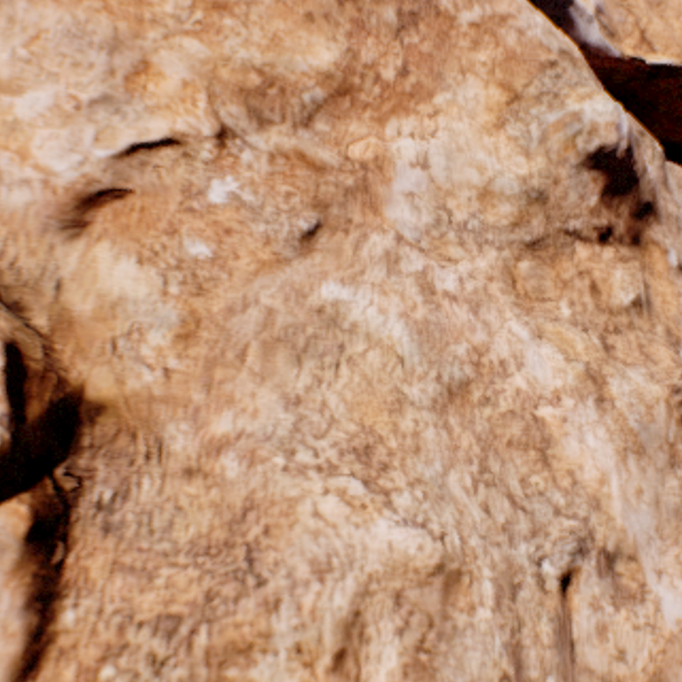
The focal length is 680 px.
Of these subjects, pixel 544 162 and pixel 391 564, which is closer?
pixel 391 564

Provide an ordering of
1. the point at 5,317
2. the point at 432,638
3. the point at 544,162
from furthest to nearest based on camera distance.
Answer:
the point at 544,162, the point at 5,317, the point at 432,638

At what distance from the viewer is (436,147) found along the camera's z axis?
801 inches

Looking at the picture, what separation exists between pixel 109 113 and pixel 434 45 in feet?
34.1

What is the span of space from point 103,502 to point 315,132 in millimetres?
10967

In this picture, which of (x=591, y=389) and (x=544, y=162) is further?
(x=544, y=162)

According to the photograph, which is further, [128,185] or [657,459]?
[657,459]

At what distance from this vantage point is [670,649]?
16489mm

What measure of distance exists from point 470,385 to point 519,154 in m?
8.44

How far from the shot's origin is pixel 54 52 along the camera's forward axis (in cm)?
1642

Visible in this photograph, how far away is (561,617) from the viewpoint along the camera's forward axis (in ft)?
48.9

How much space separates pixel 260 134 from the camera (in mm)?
18124

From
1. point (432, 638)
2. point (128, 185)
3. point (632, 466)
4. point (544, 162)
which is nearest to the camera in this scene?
point (432, 638)

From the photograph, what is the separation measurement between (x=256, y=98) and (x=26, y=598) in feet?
41.0

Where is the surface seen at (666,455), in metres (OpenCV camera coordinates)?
(9.82, 3.47, 19.20)

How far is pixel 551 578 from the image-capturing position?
15372 mm

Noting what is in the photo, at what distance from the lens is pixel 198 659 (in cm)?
1164

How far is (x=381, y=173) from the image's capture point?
19.3m

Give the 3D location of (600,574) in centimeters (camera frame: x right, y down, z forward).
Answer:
(656, 589, 1633)

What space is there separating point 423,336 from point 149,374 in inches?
263

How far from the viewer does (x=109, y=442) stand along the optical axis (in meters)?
14.2

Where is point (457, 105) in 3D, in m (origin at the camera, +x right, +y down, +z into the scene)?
(3.80, -7.50, 21.23)

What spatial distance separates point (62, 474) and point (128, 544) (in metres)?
1.84
